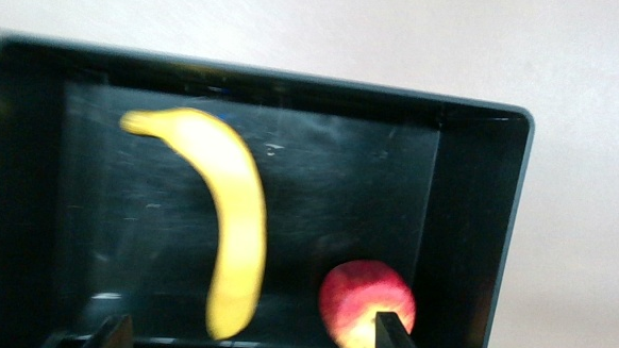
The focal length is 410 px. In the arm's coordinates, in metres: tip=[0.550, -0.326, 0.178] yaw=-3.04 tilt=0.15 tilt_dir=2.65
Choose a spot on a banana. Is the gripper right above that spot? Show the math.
Banana: at (231, 215)
Spot straight below the gripper: (243, 218)
Gap right in the image ~ -0.009 m
Gap up in the image ~ 0.002 m
Image right, in the arm's axes = (cos(yaw), sin(yaw)) = (cos(-3.04), sin(-3.04)) = (-0.995, -0.101)
Image up, in the arm's axes = (-sin(yaw), cos(yaw)) = (0.101, -0.995)
Move = gap right * image right + gap up * image up = -0.009 * (-0.995, -0.101) + 0.002 * (0.101, -0.995) = (0.009, -0.001) m
New position = tip + move = (0.550, -0.326) + (0.009, -0.001) = (0.559, -0.327) m
Length of the move = sqrt(0.009**2 + (-0.001)**2) = 0.009 m
Lined up (within 0.02 m)? 0.009 < 0.02, so yes
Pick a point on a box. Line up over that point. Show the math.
Box: at (256, 78)
Spot straight below the gripper: (243, 218)
Gap right in the image ~ 0.010 m
Gap up in the image ~ 0.099 m
Image right, in the arm's axes = (cos(yaw), sin(yaw)) = (cos(-3.04), sin(-3.04)) = (-0.995, -0.101)
Image up, in the arm's axes = (-sin(yaw), cos(yaw)) = (0.101, -0.995)
Move = gap right * image right + gap up * image up = 0.010 * (-0.995, -0.101) + 0.099 * (0.101, -0.995) = (0.000, -0.100) m
New position = tip + move = (0.550, -0.326) + (0.000, -0.100) = (0.550, -0.426) m
Length of the move = sqrt(0.000**2 + (-0.100)**2) = 0.100 m
Lined up before moving (within 0.02 m)? 0.100 >= 0.02, so no
